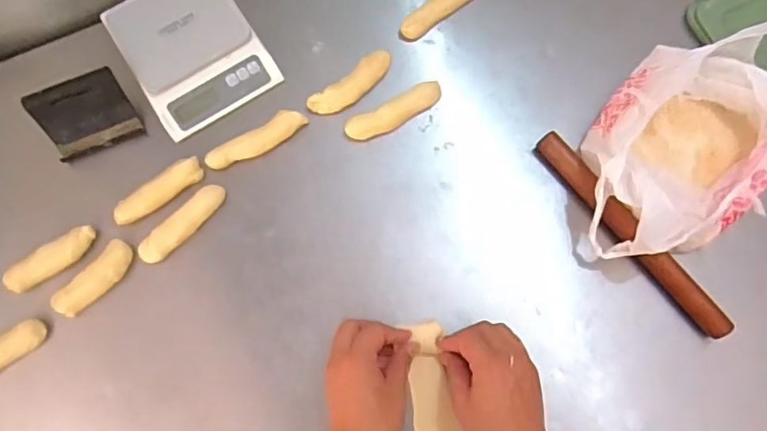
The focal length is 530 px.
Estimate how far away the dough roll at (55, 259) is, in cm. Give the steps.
Edges: (4, 285), (96, 232)
Actual size ≈ 11.9 cm
Apparent size = sqrt((96 - 4)^2 + (285 - 232)^2) = 106 px
Depth = focal length * actual size / apparent size = 530 * 11.9 / 106 = 59.5 cm
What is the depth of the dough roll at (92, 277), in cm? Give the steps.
Edges: (59, 313), (130, 246)
Actual size ≈ 10.8 cm
Apparent size = sqrt((130 - 59)^2 + (313 - 246)^2) = 98 px
Depth = focal length * actual size / apparent size = 530 * 10.8 / 98 = 58.4 cm
